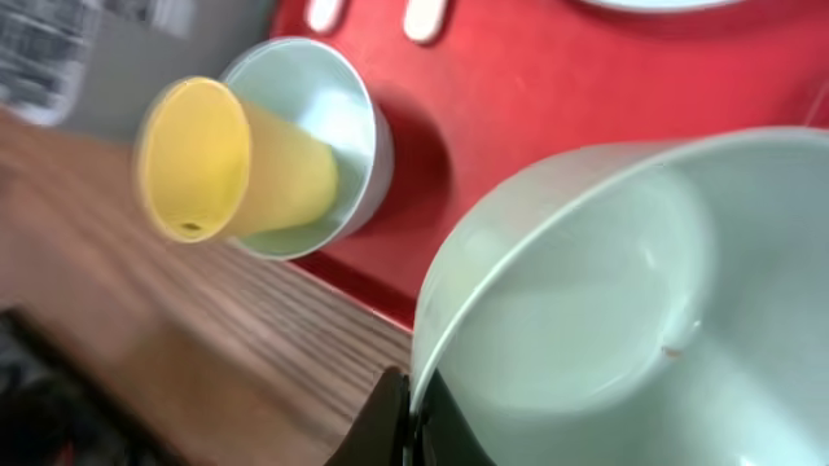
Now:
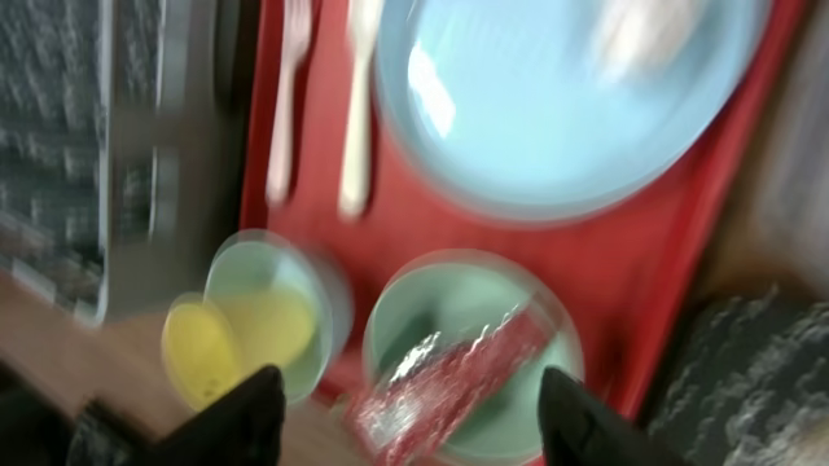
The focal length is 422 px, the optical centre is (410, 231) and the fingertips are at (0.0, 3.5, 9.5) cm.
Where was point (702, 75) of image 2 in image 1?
out of view
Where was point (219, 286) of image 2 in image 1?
[240, 91]
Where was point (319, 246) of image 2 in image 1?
[370, 83]
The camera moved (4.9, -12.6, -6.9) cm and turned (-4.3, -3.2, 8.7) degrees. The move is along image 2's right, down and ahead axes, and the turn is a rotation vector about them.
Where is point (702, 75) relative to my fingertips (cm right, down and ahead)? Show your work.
Match in image 1: out of view, so can't triangulate
Depth ~ 18.8 cm
Right of the camera ~ 13.2 cm
Down from the camera ~ -7.0 cm
From the fingertips = (right, down, depth) - fingertips = (13.2, -7.0, 18.8) - (0.0, 3.5, 9.5) = (13.2, -10.5, 9.3) cm
Would closing now pinch that exact spot? no
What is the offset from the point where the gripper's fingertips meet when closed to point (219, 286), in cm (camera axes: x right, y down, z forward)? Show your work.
Match in image 1: (240, 91)
Lens distortion: small
With the camera's turn undone = (240, 91) rotated by (4.3, 3.2, -8.7) degrees = (241, 85)
Parallax in y = 85 - 286 = -201 px
Pixels from centre = 85 - 231 = -146 px
Depth = (focal length * move down - pixels from centre * move ahead) / parallax = (422 * (-12.6) - (-146) * (-6.9)) / (-201) = (-5317.2 - 1007.4) / (-201) = -6324.6 / (-201) = 31.5 cm
Right of the camera ~ -14.4 cm
Down from the camera ~ 4.2 cm
From the fingertips = (right, down, depth) - fingertips = (-14.4, 4.2, 31.5) - (0.0, 3.5, 9.5) = (-14.4, 0.7, 22.0) cm
Would closing now pinch that exact spot? no
